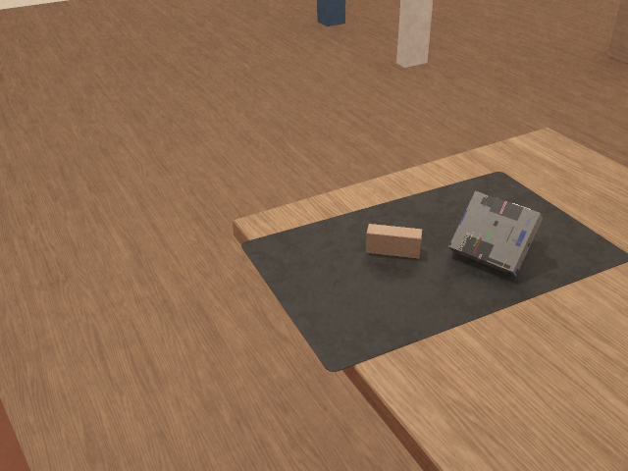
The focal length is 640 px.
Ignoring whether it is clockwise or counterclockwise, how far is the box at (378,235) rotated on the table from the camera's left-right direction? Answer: 11 degrees
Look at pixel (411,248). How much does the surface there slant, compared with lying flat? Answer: 90 degrees
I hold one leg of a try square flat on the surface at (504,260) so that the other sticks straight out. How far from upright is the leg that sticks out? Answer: 43 degrees
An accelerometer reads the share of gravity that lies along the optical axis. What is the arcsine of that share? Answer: 34 degrees
